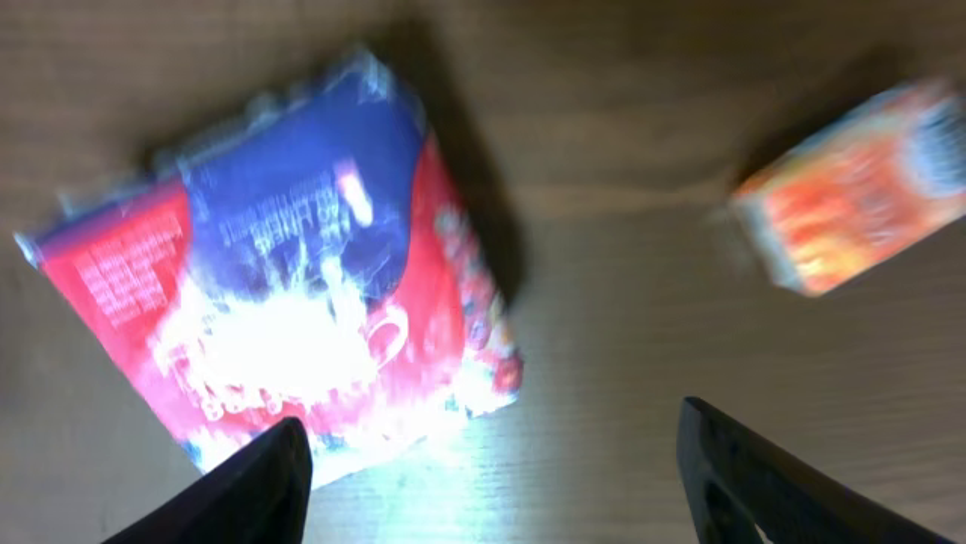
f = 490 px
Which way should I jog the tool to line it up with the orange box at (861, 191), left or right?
right

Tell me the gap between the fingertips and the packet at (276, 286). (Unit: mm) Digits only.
97

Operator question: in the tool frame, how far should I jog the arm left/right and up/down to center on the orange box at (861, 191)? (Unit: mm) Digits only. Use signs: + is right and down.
145, -22

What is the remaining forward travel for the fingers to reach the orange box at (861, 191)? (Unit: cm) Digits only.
10.9

